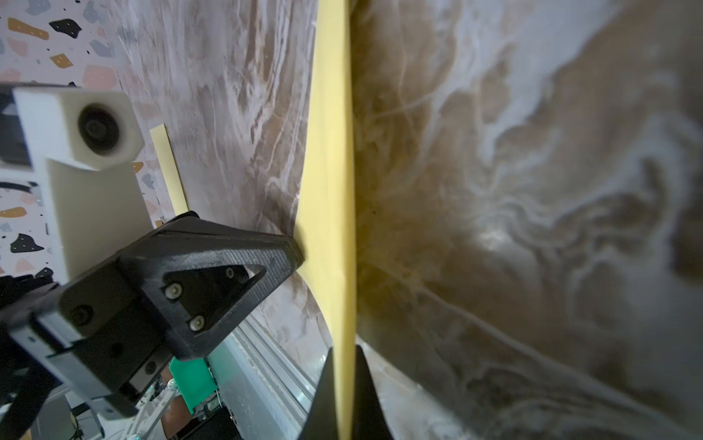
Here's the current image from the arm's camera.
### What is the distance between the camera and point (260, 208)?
roughly 6.3 inches

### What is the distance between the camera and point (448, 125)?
roughly 2.4 inches

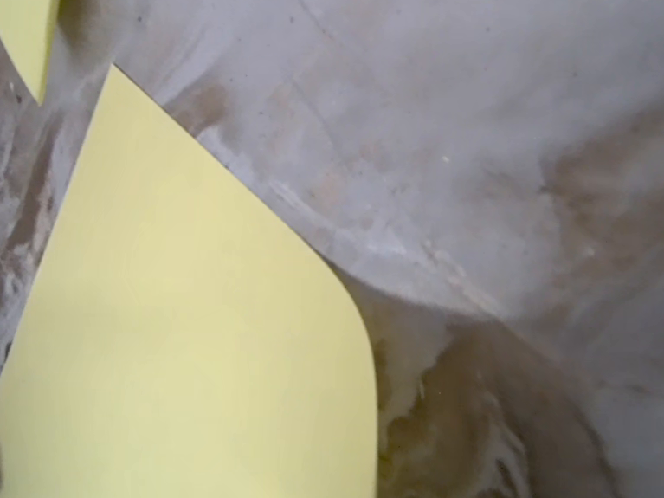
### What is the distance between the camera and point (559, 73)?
roughly 3.6 inches

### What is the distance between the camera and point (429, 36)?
roughly 4.0 inches

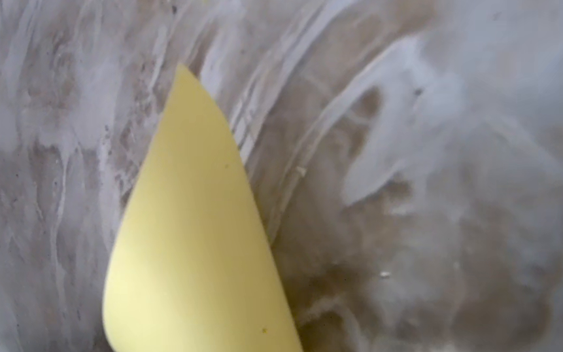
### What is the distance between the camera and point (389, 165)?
roughly 3.4 inches

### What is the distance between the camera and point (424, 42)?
roughly 3.2 inches

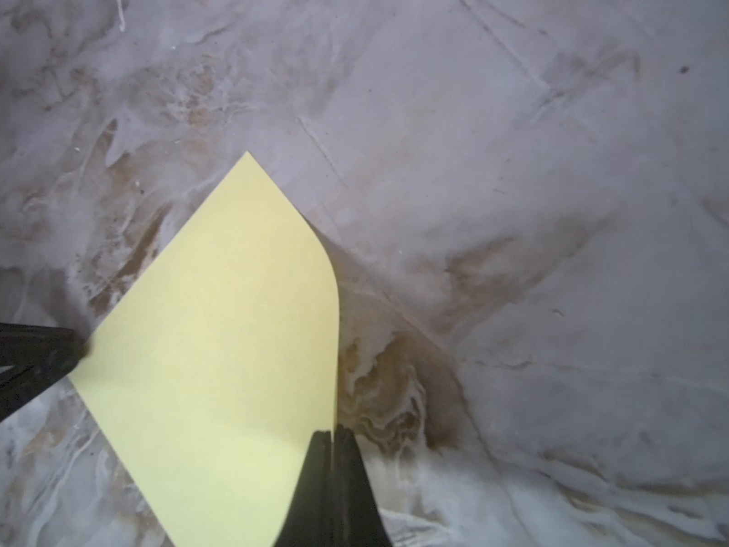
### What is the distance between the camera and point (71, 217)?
roughly 5.6 inches

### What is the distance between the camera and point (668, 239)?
roughly 4.3 inches

